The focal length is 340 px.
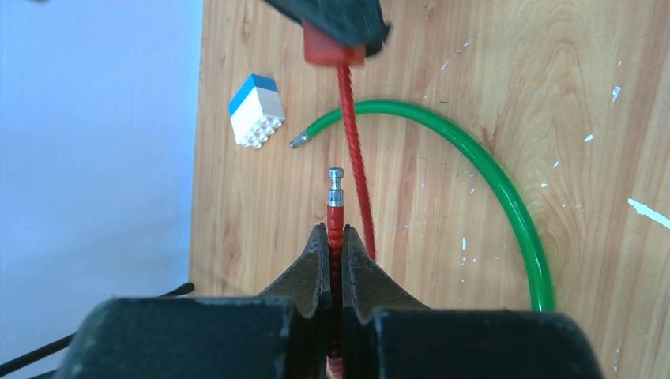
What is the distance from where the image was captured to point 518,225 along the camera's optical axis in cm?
21.0

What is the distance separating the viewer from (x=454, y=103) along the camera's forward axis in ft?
0.82

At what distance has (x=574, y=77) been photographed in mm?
197

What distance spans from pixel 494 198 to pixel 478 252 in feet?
0.13

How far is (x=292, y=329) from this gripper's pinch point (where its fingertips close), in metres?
0.12

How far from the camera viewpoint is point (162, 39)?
54.5 centimetres

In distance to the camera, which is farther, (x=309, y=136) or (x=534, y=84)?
(x=309, y=136)

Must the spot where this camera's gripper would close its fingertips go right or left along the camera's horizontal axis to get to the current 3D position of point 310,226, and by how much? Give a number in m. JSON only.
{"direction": "left", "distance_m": 0.031}

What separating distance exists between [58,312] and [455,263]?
0.59m

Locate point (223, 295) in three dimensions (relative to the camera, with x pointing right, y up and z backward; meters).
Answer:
(-0.177, -0.155, -0.512)

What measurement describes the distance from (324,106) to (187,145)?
352mm

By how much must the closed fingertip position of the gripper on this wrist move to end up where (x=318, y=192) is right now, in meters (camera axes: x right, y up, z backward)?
(-0.023, 0.018, -0.208)

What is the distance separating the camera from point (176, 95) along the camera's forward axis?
57.3 centimetres

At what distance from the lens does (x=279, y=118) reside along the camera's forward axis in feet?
1.28

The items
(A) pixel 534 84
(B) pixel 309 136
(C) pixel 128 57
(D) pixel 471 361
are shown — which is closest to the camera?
(D) pixel 471 361

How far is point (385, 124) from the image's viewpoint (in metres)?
0.29

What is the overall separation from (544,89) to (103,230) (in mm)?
606

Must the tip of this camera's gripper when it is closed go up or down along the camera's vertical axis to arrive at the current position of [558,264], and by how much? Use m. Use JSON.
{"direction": "down", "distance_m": 0.026}

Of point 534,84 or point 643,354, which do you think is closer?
point 643,354

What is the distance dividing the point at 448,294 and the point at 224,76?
43.5 centimetres

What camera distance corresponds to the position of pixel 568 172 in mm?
199

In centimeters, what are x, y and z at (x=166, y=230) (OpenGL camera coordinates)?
(-30.7, -6.7, -59.6)

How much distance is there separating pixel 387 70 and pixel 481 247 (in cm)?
16.5

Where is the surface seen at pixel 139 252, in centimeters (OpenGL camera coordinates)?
(-34.0, -10.1, -57.2)

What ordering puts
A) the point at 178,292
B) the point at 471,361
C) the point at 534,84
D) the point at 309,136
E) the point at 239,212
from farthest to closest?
the point at 178,292 → the point at 239,212 → the point at 309,136 → the point at 534,84 → the point at 471,361

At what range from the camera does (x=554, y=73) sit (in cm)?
20.4

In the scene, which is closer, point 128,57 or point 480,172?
point 480,172
